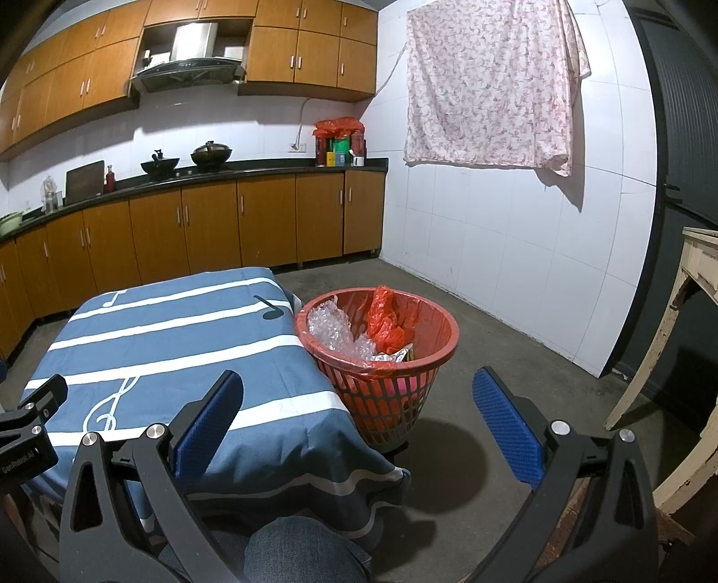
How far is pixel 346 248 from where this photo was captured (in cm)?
218.5

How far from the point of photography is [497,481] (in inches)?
23.36

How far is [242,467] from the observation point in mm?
217

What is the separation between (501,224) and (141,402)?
62.32 inches

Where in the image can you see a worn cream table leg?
[651,350]

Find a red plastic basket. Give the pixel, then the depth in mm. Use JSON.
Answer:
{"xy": [382, 386], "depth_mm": 379}

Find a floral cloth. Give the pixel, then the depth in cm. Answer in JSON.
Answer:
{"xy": [489, 85], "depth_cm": 109.4}

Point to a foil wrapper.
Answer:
[395, 357]

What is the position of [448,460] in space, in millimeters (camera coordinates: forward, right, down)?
(688, 265, 505)

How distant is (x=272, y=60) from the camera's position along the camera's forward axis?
4.709 ft

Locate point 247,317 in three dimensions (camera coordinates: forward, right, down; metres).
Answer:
(0.459, -0.196, 0.045)

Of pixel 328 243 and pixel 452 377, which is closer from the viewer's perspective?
pixel 452 377

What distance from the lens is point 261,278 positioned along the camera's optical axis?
62.7cm

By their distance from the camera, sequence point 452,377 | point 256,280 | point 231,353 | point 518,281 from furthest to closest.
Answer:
point 518,281 > point 452,377 > point 256,280 > point 231,353

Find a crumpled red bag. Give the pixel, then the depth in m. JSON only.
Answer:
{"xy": [388, 321], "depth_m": 0.537}

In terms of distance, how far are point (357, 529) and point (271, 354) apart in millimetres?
310

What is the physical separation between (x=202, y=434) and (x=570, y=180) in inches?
56.51

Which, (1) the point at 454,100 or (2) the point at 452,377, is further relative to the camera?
(1) the point at 454,100

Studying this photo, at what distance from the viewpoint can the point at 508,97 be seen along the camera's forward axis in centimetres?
103.0

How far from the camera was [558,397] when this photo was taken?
2.847 feet

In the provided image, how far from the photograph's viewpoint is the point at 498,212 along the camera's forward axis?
1.325m

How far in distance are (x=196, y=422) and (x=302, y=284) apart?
5.930ft
